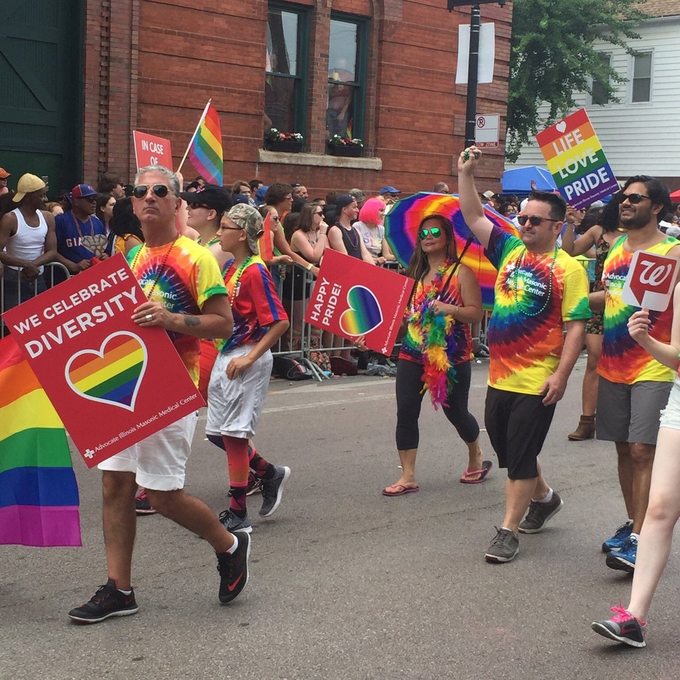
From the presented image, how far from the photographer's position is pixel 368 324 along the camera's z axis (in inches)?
312

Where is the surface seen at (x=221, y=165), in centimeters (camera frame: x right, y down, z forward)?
(-120, -177, 1095)

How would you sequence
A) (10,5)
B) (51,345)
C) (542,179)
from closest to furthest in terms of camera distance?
(51,345) < (10,5) < (542,179)

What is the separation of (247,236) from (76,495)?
6.12 ft

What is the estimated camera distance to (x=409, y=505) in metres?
6.84

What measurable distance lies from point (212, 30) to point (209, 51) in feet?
1.04

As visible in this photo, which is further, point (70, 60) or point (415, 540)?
point (70, 60)

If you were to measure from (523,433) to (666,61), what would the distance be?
32.6 m

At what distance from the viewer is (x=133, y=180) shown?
1541cm

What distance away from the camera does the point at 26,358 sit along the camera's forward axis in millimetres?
4344

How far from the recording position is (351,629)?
4.64m

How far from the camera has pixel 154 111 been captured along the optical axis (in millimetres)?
15383

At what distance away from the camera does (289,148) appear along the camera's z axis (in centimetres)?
1734

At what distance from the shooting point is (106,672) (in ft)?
13.5

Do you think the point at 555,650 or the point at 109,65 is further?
the point at 109,65

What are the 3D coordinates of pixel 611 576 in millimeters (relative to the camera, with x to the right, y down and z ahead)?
(1410, 1228, 5605)

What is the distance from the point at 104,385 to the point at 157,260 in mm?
663

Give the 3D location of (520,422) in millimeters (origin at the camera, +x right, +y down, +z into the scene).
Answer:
(965, 441, 5773)

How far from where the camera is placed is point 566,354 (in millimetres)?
5625

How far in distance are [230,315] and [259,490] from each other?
2540mm

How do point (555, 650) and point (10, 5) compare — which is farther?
point (10, 5)

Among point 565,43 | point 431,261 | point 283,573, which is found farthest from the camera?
point 565,43

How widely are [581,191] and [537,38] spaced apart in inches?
1005
